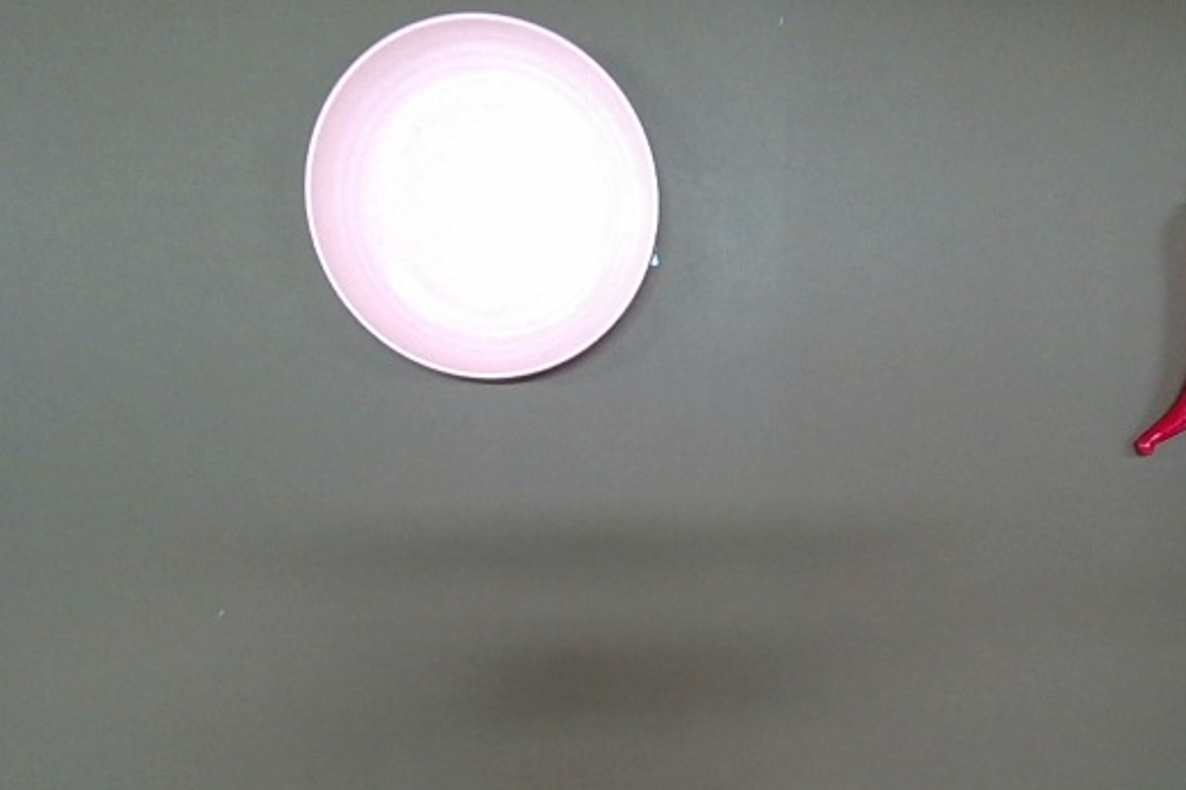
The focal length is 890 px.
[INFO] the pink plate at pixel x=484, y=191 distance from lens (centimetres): 51
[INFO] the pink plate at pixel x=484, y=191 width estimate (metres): 0.20
